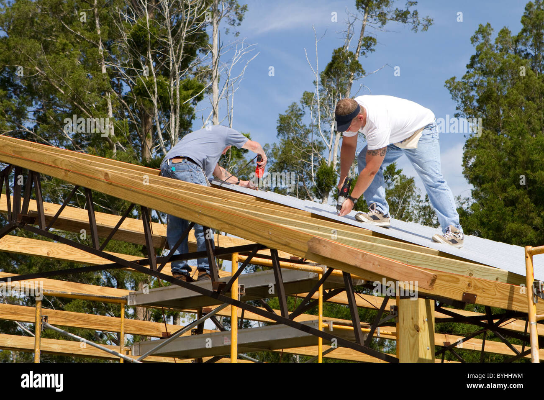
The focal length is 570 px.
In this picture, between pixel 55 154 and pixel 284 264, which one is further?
pixel 284 264

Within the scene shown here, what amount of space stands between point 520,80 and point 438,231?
71.9 ft

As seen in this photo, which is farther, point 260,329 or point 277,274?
point 260,329

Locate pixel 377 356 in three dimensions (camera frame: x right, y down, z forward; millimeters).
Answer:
(732, 1090, 3971)

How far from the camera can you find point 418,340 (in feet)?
12.5

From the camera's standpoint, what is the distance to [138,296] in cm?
663

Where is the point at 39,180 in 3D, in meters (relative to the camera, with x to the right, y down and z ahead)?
(-2.40, -0.20, 5.88)

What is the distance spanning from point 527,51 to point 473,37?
2.92m

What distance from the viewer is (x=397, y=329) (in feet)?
14.6

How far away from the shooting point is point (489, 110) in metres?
25.8

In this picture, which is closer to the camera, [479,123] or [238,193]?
[238,193]

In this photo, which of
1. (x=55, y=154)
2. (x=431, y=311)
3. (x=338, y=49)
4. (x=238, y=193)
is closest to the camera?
(x=431, y=311)

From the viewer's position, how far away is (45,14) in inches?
950

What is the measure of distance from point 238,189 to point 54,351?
4190 millimetres

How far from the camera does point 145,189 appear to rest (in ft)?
16.2

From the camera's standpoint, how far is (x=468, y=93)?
27609mm

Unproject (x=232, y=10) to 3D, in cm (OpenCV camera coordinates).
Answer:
(-173, -819, 2469)

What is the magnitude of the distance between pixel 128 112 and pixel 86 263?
17100 millimetres

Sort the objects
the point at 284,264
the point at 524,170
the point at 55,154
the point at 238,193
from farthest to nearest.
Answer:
the point at 524,170 > the point at 238,193 > the point at 284,264 > the point at 55,154

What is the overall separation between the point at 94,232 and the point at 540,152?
732 inches

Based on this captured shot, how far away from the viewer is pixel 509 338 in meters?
16.7

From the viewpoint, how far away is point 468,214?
22.5 metres

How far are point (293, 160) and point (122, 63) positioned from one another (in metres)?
9.16
